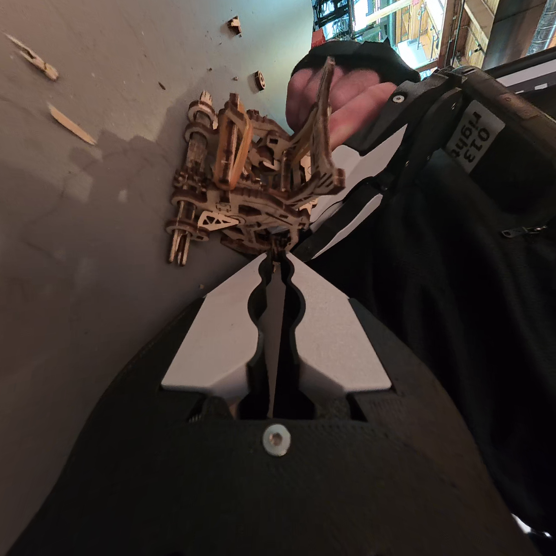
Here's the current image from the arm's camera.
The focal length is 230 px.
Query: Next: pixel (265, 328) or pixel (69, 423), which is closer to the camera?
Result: Pixel (69, 423), I think.
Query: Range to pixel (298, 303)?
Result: The depth is 9.5 cm.
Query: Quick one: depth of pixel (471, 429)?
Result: Maybe 17.5 cm.
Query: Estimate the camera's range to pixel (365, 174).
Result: Roughly 14.6 cm.
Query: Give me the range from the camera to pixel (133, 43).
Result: Estimated at 9.3 cm.
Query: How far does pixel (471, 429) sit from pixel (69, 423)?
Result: It's about 24.2 cm.
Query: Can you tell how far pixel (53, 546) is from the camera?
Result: 3.7 cm or so.
